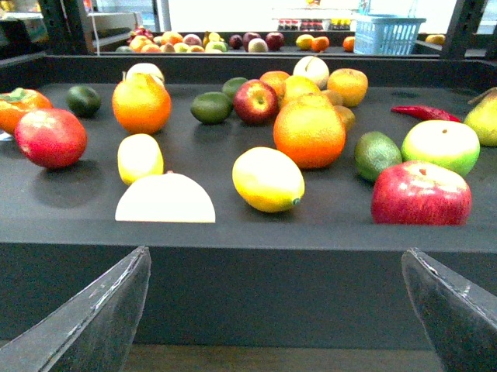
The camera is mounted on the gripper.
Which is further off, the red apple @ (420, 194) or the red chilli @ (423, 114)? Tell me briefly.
Probably the red chilli.

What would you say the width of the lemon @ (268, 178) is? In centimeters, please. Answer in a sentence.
It measures about 7.8 centimetres.

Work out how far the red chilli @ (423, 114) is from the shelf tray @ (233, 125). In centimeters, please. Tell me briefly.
Roughly 37.0 centimetres in a straight line.

